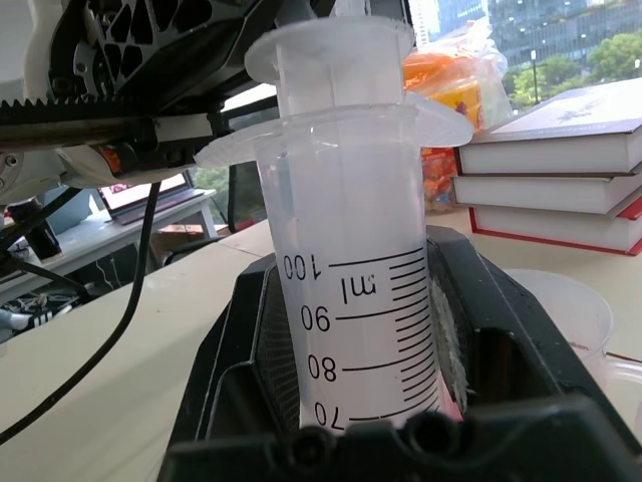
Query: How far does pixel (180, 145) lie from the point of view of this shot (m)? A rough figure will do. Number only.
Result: 0.11
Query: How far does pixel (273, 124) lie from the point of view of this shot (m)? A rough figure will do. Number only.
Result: 0.07
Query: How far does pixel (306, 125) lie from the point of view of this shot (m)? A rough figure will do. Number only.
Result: 0.07
